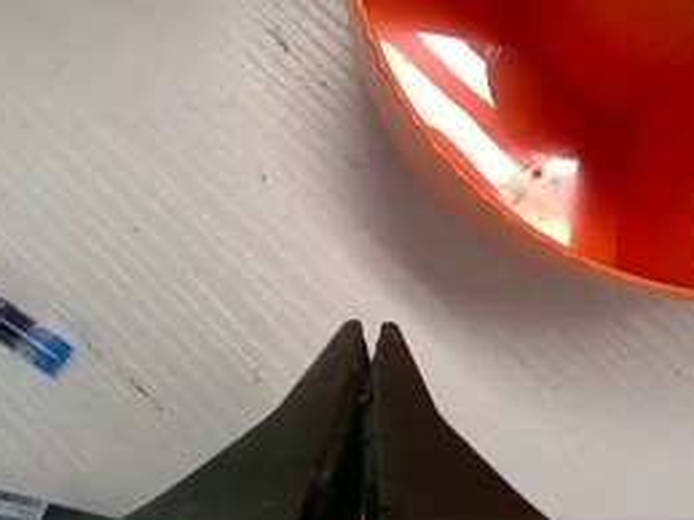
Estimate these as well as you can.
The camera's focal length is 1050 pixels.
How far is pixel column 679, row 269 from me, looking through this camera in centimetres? about 19.4 cm
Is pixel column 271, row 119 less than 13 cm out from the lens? no
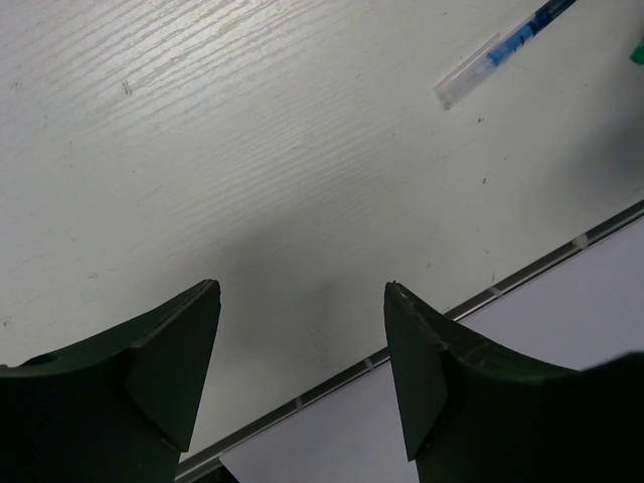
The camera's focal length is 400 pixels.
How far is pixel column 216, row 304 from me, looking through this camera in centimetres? about 14.9 cm
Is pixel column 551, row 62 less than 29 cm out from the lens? yes
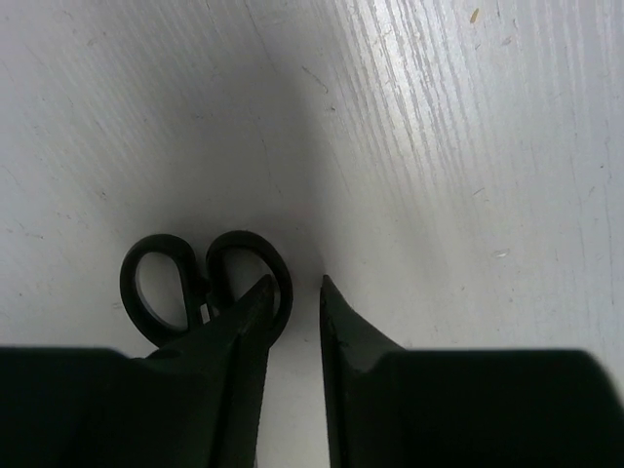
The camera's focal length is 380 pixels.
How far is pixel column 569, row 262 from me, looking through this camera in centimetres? about 14.5 cm
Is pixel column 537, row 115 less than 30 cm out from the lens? yes
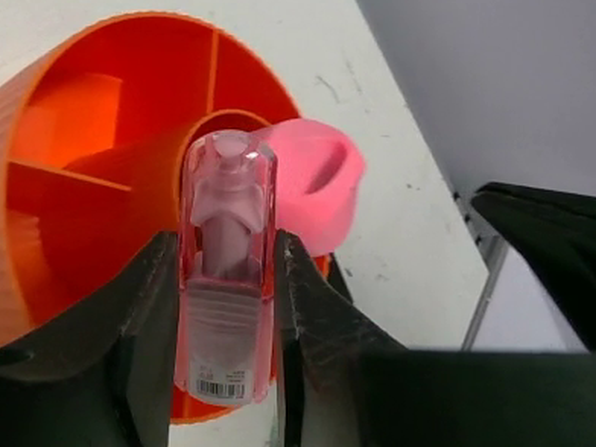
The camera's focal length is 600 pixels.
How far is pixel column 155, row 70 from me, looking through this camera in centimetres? about 24.5 cm
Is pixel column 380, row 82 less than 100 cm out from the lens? yes
